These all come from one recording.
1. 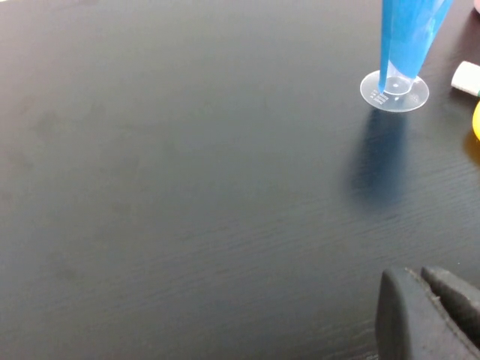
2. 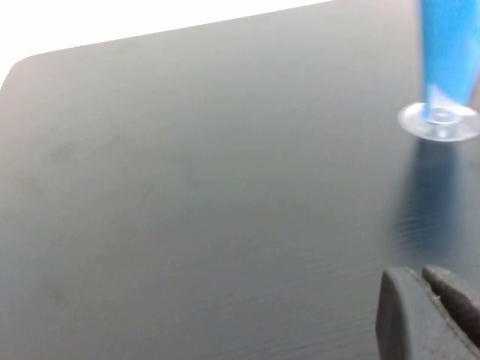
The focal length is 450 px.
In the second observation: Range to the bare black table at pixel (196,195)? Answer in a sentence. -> Seen from the camera, the bare black table at pixel (196,195) lies at a depth of 29.7 cm.
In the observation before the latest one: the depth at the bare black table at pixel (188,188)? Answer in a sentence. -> The bare black table at pixel (188,188) is at a depth of 31.7 cm.
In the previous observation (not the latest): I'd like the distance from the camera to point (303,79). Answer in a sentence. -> The z-distance from the camera to point (303,79) is 39.4 cm.
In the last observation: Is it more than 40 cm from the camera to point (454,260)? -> nope
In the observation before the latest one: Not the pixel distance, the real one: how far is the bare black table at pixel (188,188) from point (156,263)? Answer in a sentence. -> The bare black table at pixel (188,188) and point (156,263) are 6.1 cm apart.
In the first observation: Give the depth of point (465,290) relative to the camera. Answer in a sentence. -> Looking through the camera, point (465,290) is about 10.0 cm away.
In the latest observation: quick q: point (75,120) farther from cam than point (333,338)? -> yep
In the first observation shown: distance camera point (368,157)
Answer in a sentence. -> The z-distance from the camera to point (368,157) is 32.6 cm.
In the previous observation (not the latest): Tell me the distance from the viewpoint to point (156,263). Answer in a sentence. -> The camera is separated from point (156,263) by 27.7 cm.
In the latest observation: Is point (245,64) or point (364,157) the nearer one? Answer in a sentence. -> Of the two, point (245,64) and point (364,157), the one nearest the camera is point (364,157).
